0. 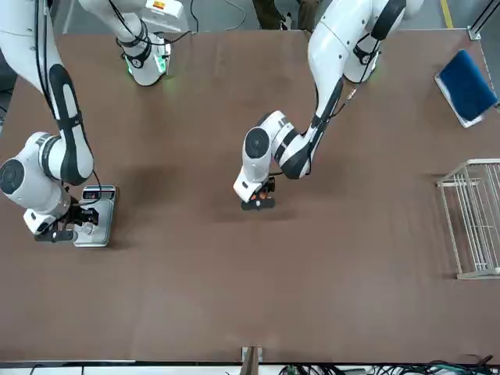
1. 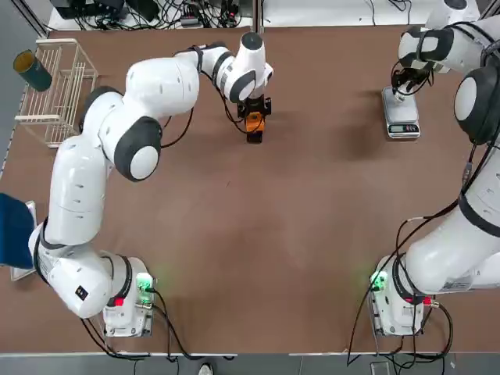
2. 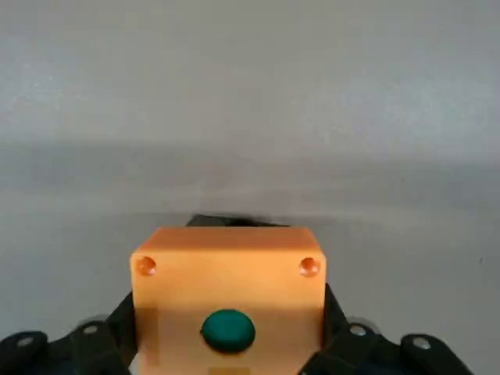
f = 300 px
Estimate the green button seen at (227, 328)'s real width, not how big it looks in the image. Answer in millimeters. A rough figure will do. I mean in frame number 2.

roughly 22 millimeters

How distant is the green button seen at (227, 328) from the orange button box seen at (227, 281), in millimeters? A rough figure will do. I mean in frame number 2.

Best guess: 20 millimeters.

